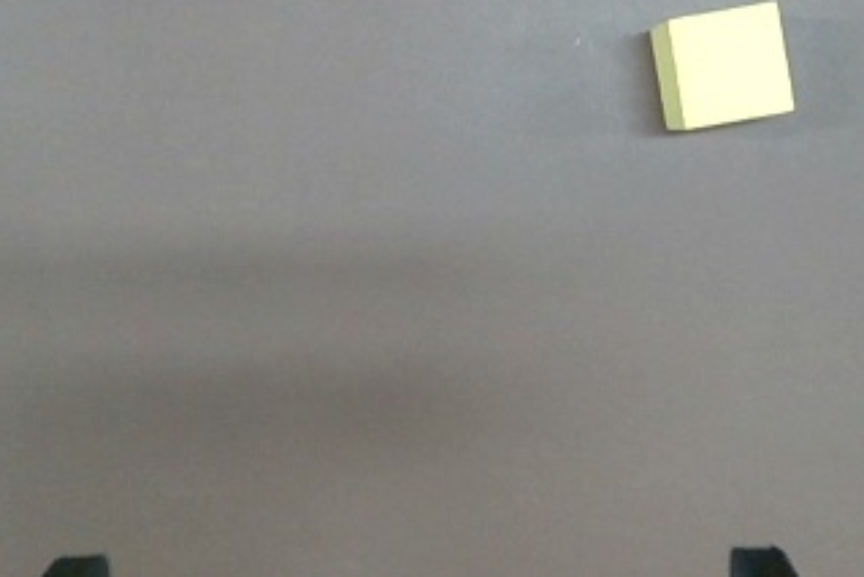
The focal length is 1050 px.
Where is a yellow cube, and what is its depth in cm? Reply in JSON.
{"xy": [719, 58], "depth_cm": 54.6}
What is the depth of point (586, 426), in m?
0.630
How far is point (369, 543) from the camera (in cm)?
63.7
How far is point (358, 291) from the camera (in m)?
0.625
